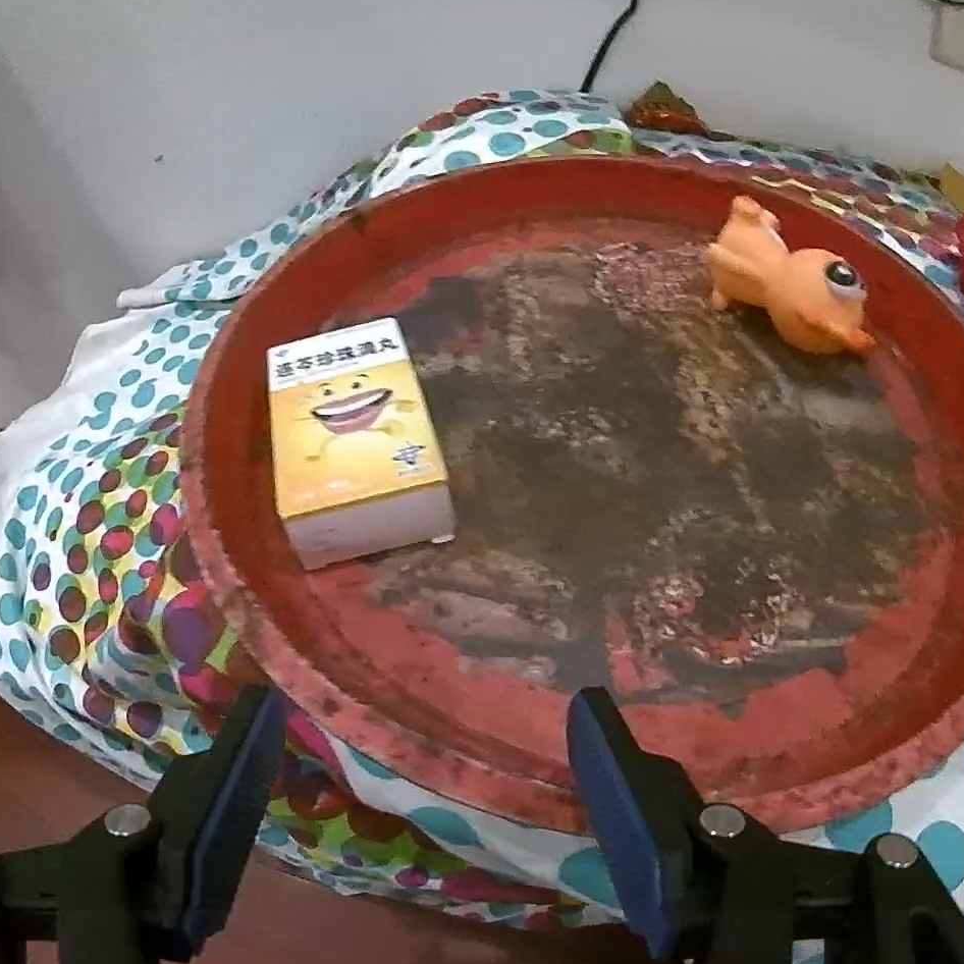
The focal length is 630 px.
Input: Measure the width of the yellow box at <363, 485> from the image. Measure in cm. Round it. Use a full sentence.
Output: From the image, the width of the yellow box at <363, 485> is estimated at 5 centimeters.
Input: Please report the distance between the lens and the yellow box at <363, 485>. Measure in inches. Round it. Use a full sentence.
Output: The estimated depth of the yellow box at <363, 485> from the camera is 7 inches.
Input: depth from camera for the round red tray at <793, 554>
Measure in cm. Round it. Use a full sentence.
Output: The z-distance from the camera to the round red tray at <793, 554> is 18 centimeters.
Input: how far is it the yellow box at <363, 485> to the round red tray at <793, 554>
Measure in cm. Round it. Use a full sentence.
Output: The yellow box at <363, 485> and the round red tray at <793, 554> sit about 14 centimeters from each other.
